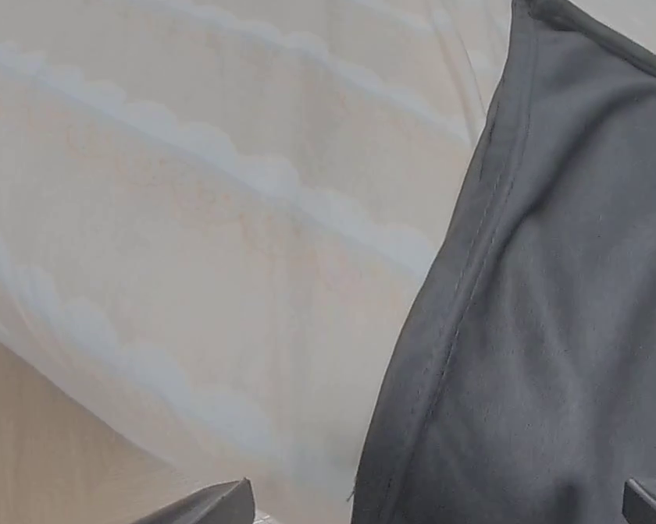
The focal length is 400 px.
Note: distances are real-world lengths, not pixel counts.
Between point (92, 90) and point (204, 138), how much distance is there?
6.3 cm

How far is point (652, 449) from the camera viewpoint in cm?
10.1

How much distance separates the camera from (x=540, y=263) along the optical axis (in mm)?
136

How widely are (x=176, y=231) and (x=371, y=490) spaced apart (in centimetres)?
10.2

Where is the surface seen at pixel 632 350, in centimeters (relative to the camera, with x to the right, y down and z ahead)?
(11.1, 3.2, 11.9)

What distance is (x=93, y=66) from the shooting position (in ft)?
0.570

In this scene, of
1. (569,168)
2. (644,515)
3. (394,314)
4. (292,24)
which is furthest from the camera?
(292,24)

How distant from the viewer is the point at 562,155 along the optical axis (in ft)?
0.555

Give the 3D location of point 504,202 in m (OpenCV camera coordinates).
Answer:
(0.069, -0.025, 0.151)

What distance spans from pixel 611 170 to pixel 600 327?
0.098 m

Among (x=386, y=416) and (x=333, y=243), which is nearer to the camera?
(x=386, y=416)

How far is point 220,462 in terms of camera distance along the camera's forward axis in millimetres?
123

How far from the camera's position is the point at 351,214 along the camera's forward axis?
0.146m

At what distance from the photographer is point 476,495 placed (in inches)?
3.95

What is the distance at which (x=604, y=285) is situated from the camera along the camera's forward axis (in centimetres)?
13.3

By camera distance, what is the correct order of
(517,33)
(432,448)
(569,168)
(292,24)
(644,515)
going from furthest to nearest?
(517,33), (292,24), (569,168), (432,448), (644,515)

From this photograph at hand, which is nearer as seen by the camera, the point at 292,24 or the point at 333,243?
the point at 333,243

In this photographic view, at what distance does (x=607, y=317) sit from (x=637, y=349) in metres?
0.018

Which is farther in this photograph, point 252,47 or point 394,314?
point 252,47

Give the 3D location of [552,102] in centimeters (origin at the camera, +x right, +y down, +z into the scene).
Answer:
(12.0, -9.3, 19.6)

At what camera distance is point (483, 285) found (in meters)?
0.132

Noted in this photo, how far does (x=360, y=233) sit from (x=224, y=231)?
0.150 ft

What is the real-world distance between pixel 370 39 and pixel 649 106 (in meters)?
0.203
